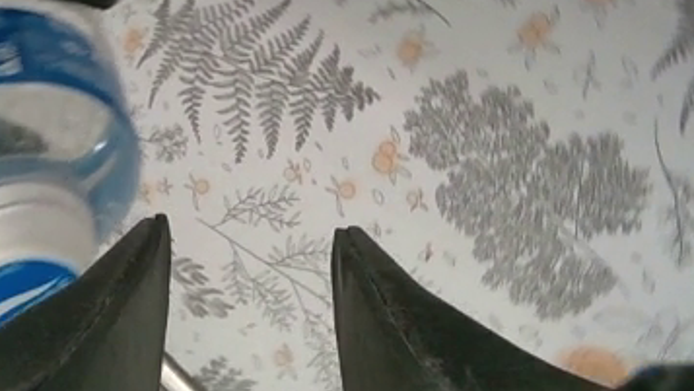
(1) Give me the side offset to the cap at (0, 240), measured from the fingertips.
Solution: 0.052 m to the left
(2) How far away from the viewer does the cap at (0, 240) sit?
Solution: Approx. 0.159 m
